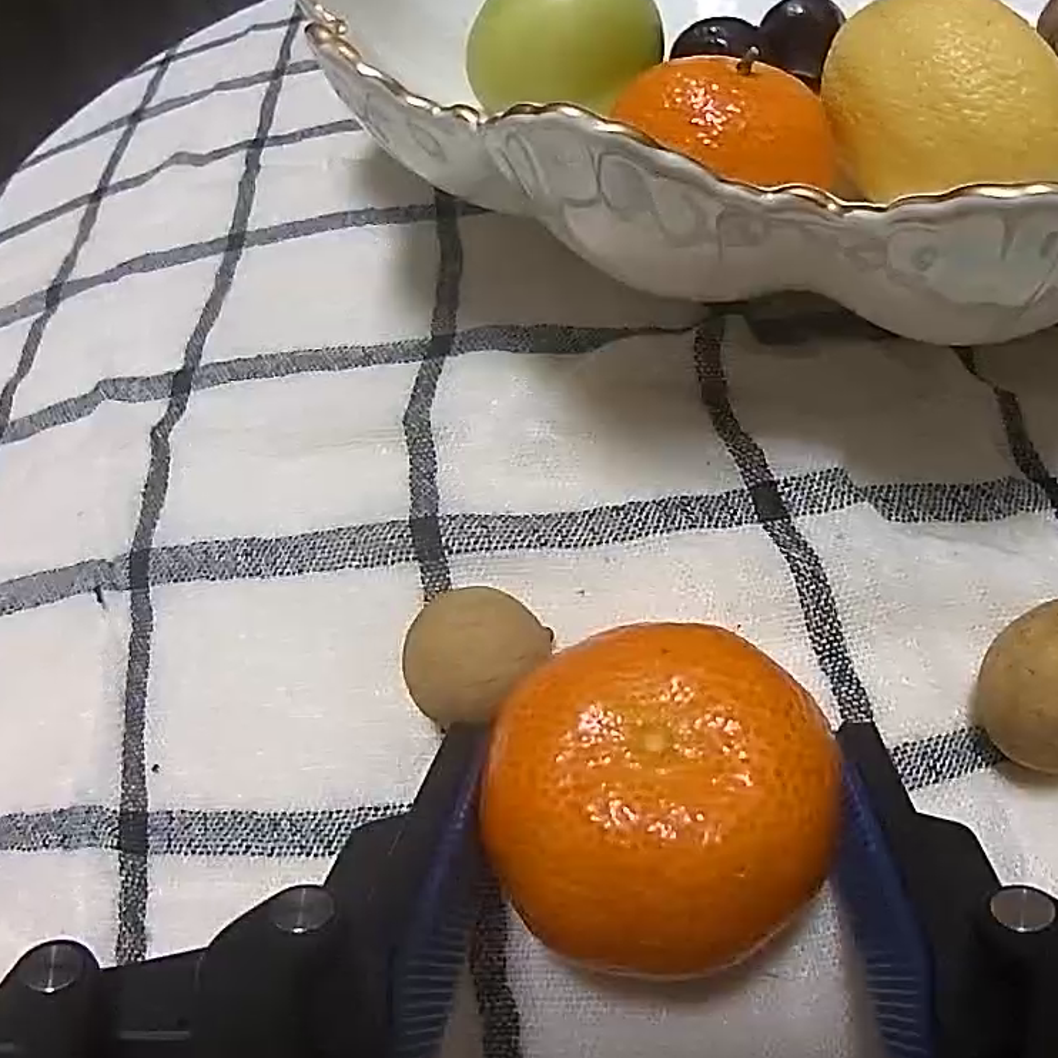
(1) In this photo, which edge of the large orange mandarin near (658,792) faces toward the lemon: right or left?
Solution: right
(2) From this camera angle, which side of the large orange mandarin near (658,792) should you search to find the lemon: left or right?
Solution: right
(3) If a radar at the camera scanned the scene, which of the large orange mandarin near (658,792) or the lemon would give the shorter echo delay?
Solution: the large orange mandarin
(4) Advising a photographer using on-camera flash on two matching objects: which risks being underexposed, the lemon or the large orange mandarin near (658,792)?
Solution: the lemon
